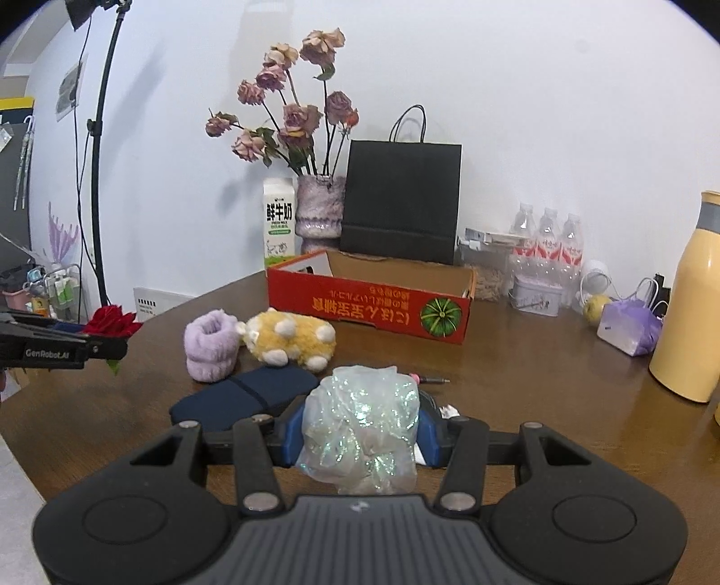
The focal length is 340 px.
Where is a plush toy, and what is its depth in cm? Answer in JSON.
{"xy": [278, 338], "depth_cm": 31.5}
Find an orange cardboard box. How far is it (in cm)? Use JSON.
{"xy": [423, 299], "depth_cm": 45.9}
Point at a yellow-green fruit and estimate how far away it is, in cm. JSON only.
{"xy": [593, 307], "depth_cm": 55.5}
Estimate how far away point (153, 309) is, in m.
1.167
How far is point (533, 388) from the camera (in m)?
0.361
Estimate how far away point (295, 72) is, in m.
0.723
